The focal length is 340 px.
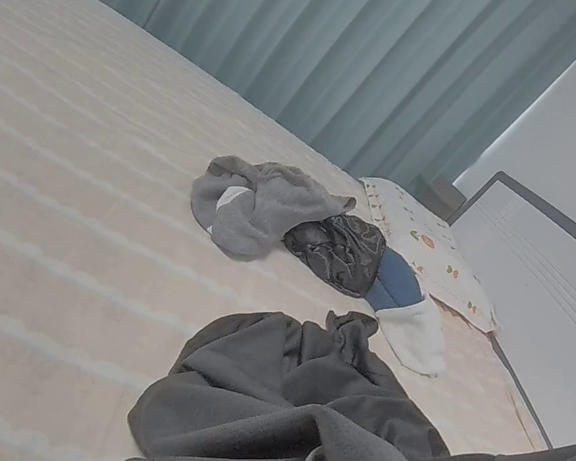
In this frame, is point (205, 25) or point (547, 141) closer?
point (547, 141)

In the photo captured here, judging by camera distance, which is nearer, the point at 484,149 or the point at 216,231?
the point at 216,231

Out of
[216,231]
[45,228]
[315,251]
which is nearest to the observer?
[45,228]

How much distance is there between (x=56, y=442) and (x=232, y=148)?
2.235ft

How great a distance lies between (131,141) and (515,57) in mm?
1717

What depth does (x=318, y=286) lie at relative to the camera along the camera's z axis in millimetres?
553

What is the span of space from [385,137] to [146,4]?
4.310 feet

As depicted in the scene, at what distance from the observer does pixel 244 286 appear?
43.5 centimetres

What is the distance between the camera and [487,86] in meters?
1.45

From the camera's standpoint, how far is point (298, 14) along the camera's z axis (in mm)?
1418

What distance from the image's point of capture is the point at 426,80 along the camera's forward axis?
1493 mm

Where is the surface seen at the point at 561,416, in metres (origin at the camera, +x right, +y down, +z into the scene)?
(0.611, 0.414, 0.544)

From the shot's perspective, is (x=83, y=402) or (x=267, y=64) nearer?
(x=83, y=402)

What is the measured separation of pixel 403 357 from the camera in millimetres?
513

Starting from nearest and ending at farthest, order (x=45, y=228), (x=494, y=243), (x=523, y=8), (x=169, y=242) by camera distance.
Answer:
(x=45, y=228), (x=169, y=242), (x=494, y=243), (x=523, y=8)

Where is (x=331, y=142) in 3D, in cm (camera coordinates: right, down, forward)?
(20.4, -43.3, 165.9)

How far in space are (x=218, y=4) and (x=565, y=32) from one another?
5.469 feet

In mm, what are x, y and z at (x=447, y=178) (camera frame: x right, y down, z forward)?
(834, -292, 1689)

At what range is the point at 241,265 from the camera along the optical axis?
0.47m

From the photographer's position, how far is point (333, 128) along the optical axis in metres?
1.63

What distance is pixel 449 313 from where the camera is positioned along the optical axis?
859mm

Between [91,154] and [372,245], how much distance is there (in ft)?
1.50

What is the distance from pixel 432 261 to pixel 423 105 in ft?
3.35
